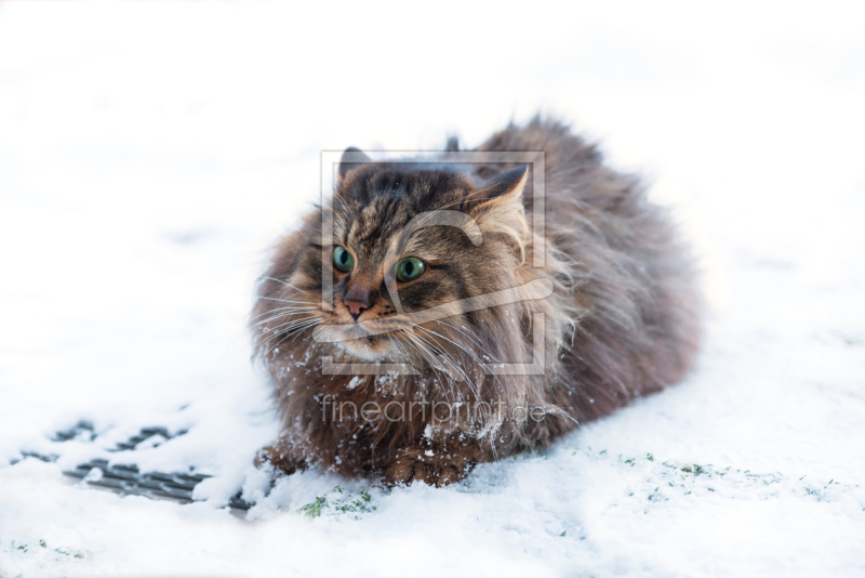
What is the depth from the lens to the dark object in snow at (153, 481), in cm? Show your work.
Edge pixels: (22, 453), (241, 491)
True span parallel to the image plane: about 14.3 cm
Apparent span = sqrt((241 - 22)^2 + (491 - 453)^2) = 222 px
Focal length: about 2090 px
Distance from the camera = focal length * true span / apparent span = 2090 * 14.3 / 222 = 134.6 cm
